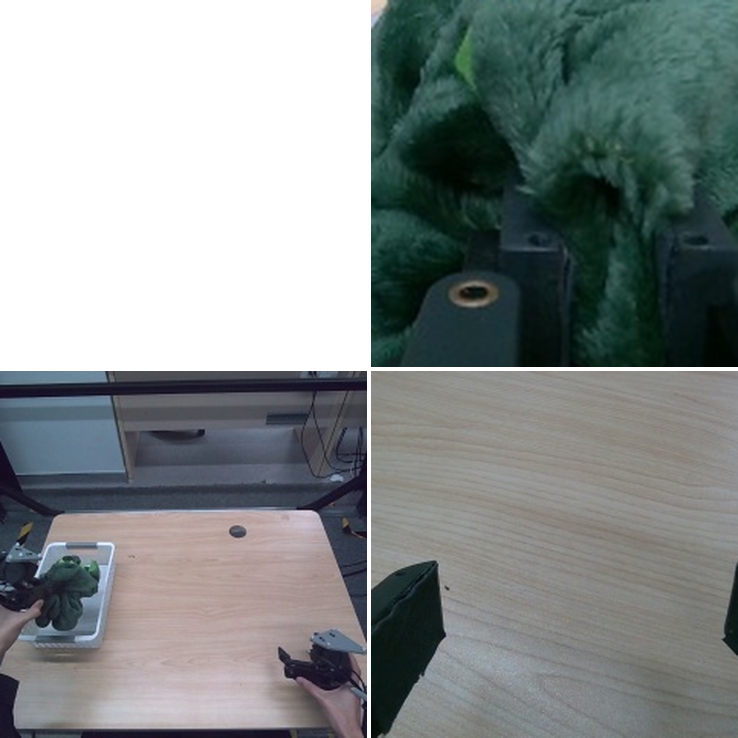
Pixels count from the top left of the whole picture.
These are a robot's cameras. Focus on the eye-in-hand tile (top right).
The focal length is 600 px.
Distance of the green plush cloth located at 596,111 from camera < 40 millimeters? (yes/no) No
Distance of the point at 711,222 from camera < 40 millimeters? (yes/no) No
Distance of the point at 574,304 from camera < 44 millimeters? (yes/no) No
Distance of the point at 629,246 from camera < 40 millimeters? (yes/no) No
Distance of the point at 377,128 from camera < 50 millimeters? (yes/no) No
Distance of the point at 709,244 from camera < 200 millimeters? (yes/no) Yes
